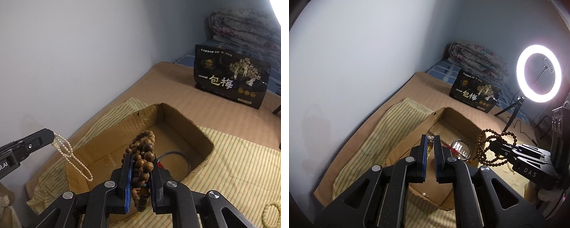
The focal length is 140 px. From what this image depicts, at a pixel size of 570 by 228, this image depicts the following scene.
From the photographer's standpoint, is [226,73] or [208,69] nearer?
[226,73]

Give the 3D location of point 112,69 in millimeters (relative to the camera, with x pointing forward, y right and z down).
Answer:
(446, -94, -152)

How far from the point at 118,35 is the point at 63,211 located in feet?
1.57

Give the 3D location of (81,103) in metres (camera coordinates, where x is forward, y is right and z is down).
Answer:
(0.405, -0.186, -0.036)

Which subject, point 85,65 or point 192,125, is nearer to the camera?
point 192,125

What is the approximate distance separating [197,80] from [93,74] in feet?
1.07

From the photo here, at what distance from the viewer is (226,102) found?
1.151 ft

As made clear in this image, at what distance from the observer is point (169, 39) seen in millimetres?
592

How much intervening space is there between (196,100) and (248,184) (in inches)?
10.87

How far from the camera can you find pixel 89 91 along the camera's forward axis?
16.26 inches

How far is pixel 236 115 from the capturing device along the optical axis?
308 mm

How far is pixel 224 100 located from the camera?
35.8 centimetres

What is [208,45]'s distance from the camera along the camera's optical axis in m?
0.80

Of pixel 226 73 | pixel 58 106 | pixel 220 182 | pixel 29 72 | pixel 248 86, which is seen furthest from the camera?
pixel 58 106

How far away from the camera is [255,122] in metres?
0.27

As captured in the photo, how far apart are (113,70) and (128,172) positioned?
1.367ft

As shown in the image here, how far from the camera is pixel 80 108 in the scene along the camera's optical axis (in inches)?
16.00

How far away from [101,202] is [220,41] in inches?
44.86

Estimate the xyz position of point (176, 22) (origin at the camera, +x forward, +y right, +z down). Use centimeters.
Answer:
(58.0, 18.6, -47.8)

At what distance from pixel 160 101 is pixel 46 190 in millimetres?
425

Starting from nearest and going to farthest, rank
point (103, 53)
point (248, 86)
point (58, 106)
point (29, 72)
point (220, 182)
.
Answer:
1. point (220, 182)
2. point (29, 72)
3. point (248, 86)
4. point (58, 106)
5. point (103, 53)

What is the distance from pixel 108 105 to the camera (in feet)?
1.49

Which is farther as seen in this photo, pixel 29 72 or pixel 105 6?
pixel 105 6
